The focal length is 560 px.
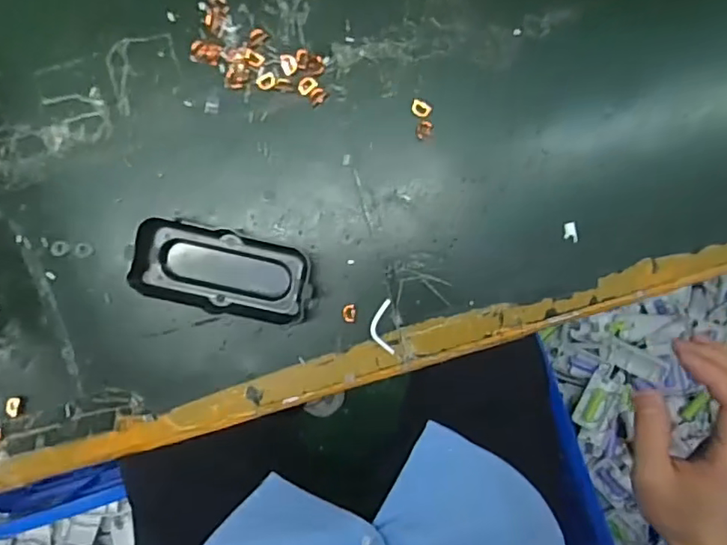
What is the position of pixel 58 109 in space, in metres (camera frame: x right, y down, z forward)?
(-0.189, -0.100, 0.367)

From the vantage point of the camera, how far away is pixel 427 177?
1.233 ft

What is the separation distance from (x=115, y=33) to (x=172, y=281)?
15.5cm

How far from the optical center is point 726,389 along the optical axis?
0.311 meters

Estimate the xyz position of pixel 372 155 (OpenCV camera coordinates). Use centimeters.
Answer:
(0.6, -7.5, 37.3)

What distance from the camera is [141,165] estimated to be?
368 millimetres

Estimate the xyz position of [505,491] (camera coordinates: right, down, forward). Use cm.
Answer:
(12.8, 19.7, 48.2)

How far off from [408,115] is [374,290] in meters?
0.114

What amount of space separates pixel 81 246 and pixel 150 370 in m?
0.091

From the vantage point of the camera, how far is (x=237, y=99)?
36.8 centimetres

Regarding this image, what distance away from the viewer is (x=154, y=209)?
36.9 centimetres

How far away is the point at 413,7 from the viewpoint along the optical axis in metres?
0.370

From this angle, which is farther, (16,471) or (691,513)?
(16,471)

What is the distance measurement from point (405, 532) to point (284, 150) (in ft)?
1.130

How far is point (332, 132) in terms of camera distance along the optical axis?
1.218ft

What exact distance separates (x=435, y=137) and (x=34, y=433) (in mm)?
330

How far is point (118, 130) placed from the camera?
368 millimetres

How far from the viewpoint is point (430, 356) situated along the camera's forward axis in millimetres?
379

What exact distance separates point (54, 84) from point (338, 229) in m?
0.195
